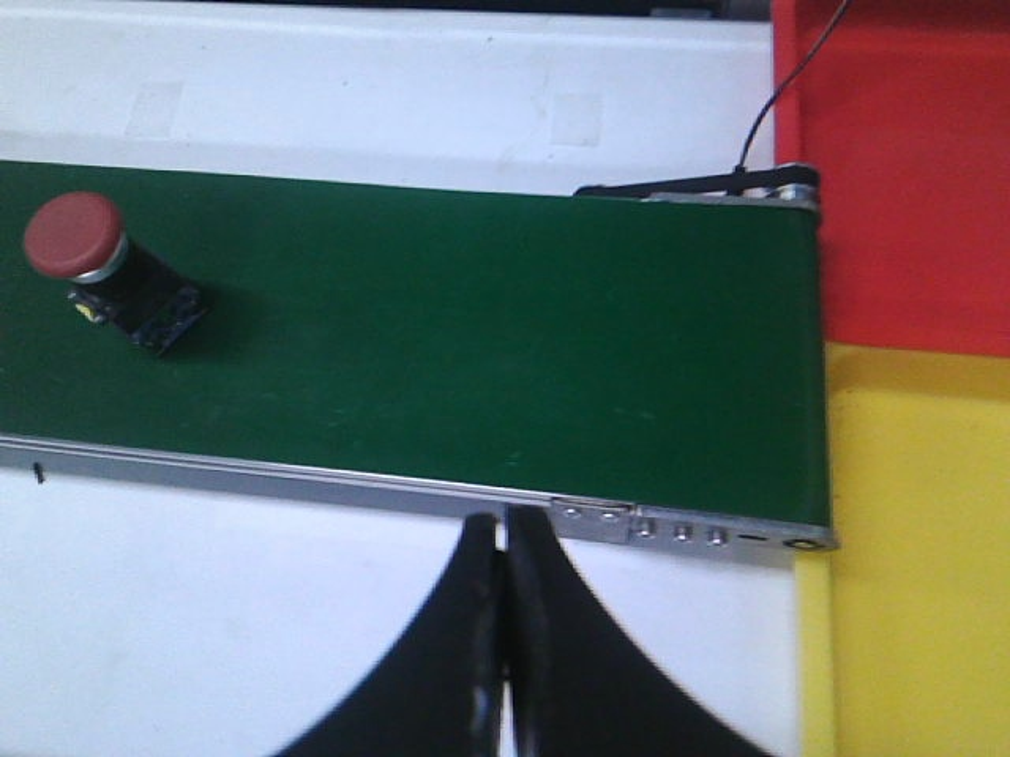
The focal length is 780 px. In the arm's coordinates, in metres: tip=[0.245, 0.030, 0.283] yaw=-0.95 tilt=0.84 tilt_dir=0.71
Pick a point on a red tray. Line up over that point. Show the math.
Red tray: pixel (900, 175)
Where the gripper would land: (574, 699)
Gap right in the picture ≈ 0.198 m
Gap up in the picture ≈ 0.269 m
Picture right, in the arm's axes = (cos(yaw), sin(yaw)) = (cos(-0.95), sin(-0.95)) = (0.582, -0.813)
Picture up, in the arm's axes = (-sin(yaw), cos(yaw)) = (0.813, 0.582)
Move = gap right · picture right + gap up · picture up = 0.198 · (0.582, -0.813) + 0.269 · (0.813, 0.582) = (0.334, -0.004) m
Target = tip + move = (0.245, 0.030) + (0.334, -0.004) = (0.579, 0.026) m
Length of the move = √(0.334² + (-0.004)²) = 0.334 m
Lined up to begin with (within 0.02 m)? 0.334 ≥ 0.02, so no
